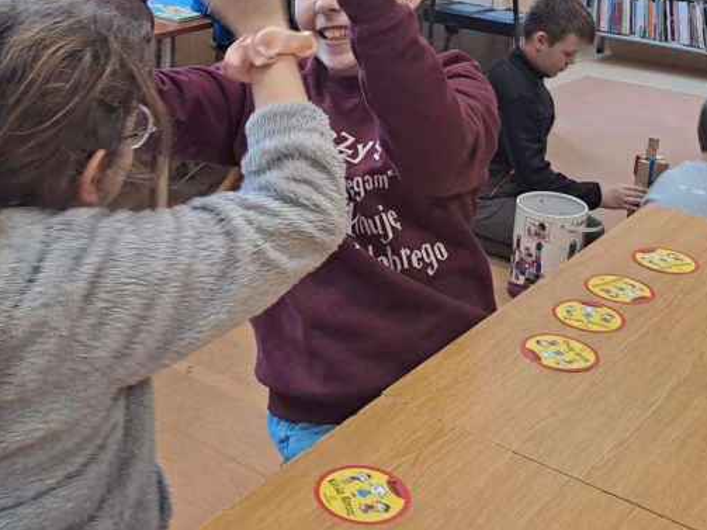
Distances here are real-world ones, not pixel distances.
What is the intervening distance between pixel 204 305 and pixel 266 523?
196 mm

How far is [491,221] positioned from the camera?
3.33m

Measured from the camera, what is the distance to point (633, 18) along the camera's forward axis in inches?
234

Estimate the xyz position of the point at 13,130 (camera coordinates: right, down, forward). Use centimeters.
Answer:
(-26, -10, 84)

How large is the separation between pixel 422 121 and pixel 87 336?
464 mm

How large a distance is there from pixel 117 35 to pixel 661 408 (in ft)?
2.16

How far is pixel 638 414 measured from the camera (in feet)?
3.69

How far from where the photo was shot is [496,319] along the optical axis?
1.31 metres

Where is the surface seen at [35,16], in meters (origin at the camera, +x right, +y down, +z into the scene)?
(-0.25, -0.20, 0.86)

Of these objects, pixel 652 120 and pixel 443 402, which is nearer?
pixel 443 402

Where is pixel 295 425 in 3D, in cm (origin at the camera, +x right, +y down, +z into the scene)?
(-7, 21, 141)

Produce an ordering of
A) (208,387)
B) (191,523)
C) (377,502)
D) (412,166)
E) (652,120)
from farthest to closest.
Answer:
1. (652,120)
2. (208,387)
3. (191,523)
4. (412,166)
5. (377,502)

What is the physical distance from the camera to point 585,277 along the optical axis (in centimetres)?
144

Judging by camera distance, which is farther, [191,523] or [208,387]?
[208,387]

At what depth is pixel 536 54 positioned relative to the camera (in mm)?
3186

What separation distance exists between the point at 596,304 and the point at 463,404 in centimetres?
32

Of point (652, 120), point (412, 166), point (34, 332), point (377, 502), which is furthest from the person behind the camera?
point (652, 120)

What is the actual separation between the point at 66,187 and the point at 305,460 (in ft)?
1.10

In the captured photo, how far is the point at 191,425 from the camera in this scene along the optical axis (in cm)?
240

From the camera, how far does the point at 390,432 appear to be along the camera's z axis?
1.07 metres

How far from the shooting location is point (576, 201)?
3025 mm

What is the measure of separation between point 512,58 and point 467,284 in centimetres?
199

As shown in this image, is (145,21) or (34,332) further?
(145,21)
